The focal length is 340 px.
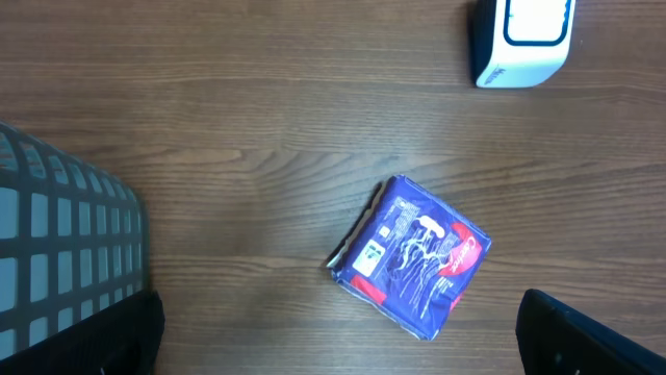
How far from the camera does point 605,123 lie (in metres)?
0.435

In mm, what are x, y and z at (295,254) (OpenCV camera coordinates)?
(-46, 76, 392)

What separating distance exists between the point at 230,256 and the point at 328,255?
0.112 meters

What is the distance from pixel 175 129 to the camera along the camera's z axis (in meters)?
0.399

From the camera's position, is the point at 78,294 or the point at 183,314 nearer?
the point at 78,294

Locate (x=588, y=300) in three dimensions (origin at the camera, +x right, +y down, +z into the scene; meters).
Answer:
(0.309, 0.136, 0.408)

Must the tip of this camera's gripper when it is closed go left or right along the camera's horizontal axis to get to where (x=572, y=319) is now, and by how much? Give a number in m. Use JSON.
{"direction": "right", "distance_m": 0.051}

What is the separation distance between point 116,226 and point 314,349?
0.242 meters

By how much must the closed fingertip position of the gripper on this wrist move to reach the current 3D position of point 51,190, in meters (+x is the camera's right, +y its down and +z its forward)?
(-0.178, -0.033, 0.115)

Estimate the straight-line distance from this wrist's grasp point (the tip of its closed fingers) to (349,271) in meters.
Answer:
0.247

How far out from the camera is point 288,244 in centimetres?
39.3

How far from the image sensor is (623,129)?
0.435m

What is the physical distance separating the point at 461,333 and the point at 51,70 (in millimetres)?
577

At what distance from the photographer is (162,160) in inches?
15.53

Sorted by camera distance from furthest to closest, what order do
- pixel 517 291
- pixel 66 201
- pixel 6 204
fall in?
pixel 517 291, pixel 66 201, pixel 6 204

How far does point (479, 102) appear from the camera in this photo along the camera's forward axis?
16.79 inches

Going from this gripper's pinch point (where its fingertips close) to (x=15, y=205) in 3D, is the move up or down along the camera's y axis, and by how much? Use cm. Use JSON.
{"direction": "up", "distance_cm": 2.5}

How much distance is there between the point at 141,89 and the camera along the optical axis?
40.2cm

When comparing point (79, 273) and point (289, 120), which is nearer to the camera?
point (79, 273)

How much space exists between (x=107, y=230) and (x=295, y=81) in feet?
0.842

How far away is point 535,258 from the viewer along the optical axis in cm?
40.9

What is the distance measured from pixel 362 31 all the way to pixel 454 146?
185 millimetres

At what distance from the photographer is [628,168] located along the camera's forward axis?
43.0 centimetres

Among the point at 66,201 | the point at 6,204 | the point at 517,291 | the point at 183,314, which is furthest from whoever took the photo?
the point at 517,291

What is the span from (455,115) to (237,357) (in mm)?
386

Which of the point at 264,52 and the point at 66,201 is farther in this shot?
the point at 264,52

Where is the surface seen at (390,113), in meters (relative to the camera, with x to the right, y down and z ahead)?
(0.069, -0.094, 0.418)
